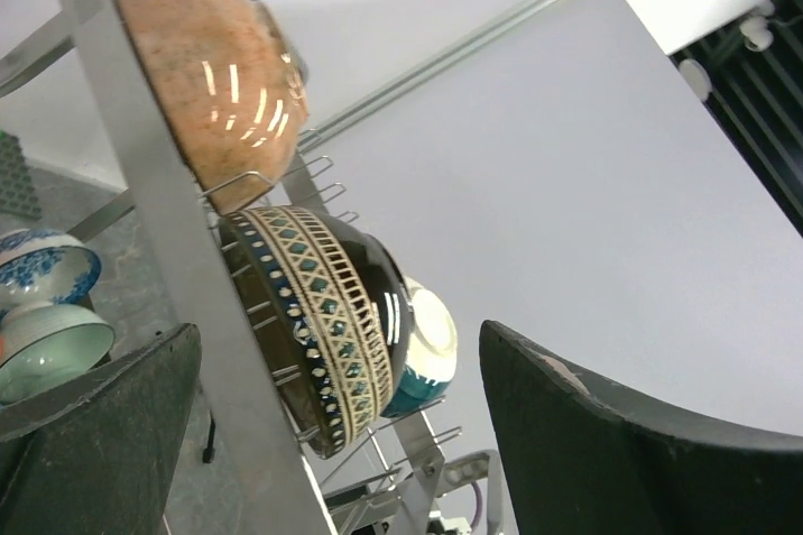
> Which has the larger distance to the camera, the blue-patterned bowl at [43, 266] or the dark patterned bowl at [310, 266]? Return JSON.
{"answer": "blue-patterned bowl"}
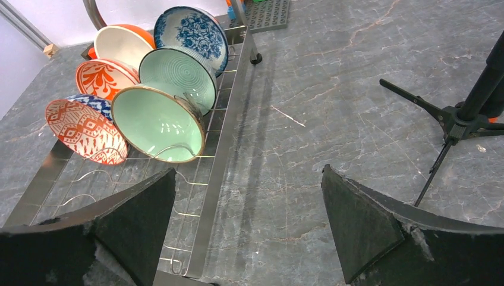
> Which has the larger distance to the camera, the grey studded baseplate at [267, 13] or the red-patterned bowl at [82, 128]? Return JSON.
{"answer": "grey studded baseplate"}
